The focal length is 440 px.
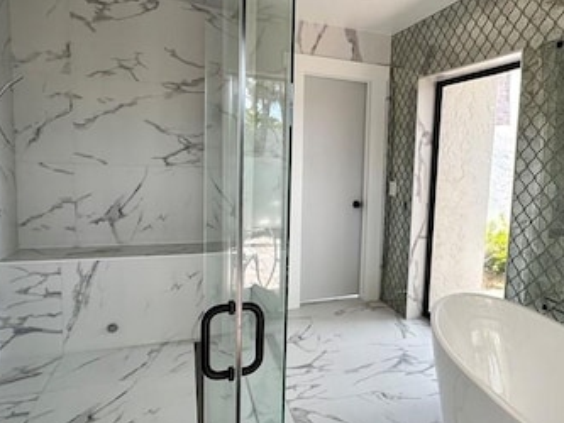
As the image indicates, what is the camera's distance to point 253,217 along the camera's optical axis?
4.94ft

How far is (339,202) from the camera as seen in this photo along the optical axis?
4.06 m

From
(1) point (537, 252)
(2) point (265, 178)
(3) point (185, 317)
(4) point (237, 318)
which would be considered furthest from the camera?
(3) point (185, 317)

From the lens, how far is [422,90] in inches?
133

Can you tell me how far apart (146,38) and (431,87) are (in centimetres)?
226

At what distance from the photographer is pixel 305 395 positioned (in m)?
2.66

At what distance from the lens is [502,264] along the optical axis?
418cm

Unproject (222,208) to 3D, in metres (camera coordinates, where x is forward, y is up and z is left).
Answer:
(1.76, 0.01, 0.20)

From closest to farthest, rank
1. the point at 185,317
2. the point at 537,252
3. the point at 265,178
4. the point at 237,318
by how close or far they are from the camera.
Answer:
the point at 237,318 → the point at 265,178 → the point at 537,252 → the point at 185,317

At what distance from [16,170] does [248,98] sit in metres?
2.77

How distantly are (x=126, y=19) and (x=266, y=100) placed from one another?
258 centimetres

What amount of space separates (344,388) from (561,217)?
164 cm

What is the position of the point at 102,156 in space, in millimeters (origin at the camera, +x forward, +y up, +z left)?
(3732, 430, 1292)

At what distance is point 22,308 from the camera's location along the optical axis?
3309mm

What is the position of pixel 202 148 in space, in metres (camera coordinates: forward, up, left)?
(3.86, 0.54, 0.60)

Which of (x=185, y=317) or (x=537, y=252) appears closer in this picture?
(x=537, y=252)

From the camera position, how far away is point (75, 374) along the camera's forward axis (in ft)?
10.2

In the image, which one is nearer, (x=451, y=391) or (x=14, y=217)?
(x=451, y=391)

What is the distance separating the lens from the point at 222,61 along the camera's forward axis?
74.0 inches

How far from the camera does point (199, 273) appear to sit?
3548 millimetres

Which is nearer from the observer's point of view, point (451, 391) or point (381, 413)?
point (451, 391)

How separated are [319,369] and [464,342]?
110 cm

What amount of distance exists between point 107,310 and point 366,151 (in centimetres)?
238
